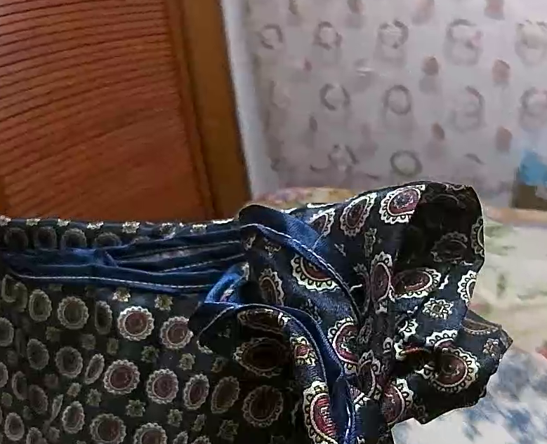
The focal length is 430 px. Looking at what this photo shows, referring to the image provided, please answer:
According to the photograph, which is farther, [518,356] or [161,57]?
[161,57]

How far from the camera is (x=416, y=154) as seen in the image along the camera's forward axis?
1.944 metres

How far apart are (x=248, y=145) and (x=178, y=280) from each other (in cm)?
227.3

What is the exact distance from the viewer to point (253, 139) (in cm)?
237.9

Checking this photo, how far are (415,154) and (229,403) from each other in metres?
1.968

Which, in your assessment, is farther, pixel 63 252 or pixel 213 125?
pixel 213 125

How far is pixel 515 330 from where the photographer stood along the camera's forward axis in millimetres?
701

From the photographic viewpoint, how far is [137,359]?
0.163m

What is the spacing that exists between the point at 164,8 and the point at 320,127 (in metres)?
1.132

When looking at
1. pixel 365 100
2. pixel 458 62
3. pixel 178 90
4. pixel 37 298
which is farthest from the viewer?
pixel 365 100

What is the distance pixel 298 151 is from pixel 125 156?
4.109 ft

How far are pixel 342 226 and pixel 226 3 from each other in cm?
237.3

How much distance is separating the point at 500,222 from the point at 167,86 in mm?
1075

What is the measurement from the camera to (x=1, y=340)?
0.190 metres

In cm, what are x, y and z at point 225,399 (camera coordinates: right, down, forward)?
(-1.8, 6.1, 14.1)

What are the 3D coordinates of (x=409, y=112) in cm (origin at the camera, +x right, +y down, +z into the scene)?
(60.7, -52.4, 189.3)

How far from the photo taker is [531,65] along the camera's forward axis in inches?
59.99

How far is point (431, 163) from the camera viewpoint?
192.1 cm

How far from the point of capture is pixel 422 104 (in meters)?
1.848

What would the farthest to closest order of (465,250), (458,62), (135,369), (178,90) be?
(458,62) → (178,90) → (135,369) → (465,250)

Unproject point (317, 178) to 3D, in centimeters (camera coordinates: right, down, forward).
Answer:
(22.8, -23.1, 226.7)

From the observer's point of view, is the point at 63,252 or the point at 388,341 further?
the point at 63,252

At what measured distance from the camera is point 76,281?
18.9 cm
